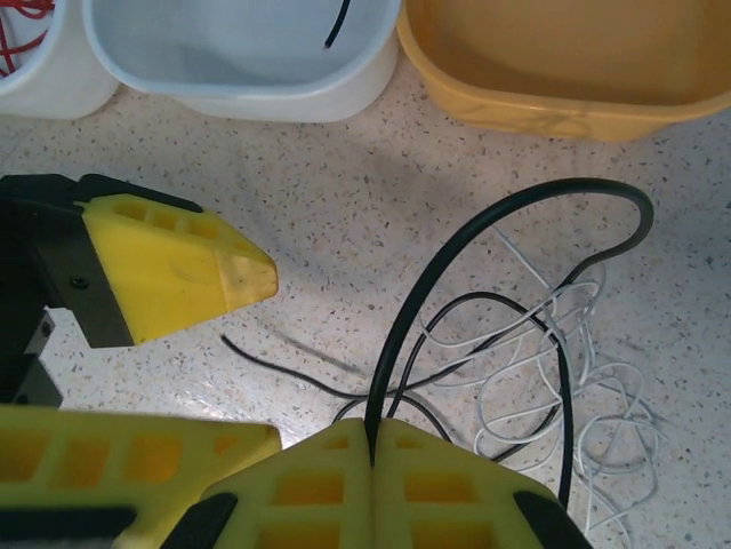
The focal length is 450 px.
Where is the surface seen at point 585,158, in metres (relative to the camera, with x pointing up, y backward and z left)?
(0.066, -0.245, -0.120)

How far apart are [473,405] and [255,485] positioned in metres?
0.20

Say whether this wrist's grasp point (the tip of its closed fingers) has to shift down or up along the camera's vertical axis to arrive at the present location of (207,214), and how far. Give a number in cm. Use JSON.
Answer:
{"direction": "up", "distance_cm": 5.8}

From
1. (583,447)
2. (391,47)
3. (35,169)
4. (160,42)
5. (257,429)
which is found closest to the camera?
(257,429)

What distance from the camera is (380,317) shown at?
25.8 centimetres

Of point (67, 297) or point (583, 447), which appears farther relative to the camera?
point (583, 447)

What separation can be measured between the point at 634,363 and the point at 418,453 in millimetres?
210

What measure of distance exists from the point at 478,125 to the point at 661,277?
0.419ft

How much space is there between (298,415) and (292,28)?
232mm

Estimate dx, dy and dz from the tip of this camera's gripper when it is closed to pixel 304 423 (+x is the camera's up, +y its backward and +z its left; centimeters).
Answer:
(-5.0, -16.9, 3.8)

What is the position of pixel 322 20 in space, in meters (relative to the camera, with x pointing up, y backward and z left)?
(0.155, -0.265, 0.027)

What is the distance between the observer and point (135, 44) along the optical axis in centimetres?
24.1

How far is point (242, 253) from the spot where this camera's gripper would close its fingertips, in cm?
8.5

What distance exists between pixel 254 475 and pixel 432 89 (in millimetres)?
204

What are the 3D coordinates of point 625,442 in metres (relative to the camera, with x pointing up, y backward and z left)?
(-0.087, -0.235, -0.137)

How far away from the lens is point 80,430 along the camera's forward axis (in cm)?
8.6

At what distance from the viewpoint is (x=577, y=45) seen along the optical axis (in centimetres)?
24.4

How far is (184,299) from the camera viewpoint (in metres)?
0.16

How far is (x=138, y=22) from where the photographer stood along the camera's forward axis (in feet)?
0.81

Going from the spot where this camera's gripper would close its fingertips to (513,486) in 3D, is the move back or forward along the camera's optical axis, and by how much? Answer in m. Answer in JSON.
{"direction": "back", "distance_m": 0.029}

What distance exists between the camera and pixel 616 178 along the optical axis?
0.24 m

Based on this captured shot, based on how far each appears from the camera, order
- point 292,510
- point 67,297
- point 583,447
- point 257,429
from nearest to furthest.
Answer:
1. point 292,510
2. point 257,429
3. point 67,297
4. point 583,447

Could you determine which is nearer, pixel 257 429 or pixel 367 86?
pixel 257 429

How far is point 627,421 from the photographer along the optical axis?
9.25 inches

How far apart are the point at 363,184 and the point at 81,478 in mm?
209

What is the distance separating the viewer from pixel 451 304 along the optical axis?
0.25 m
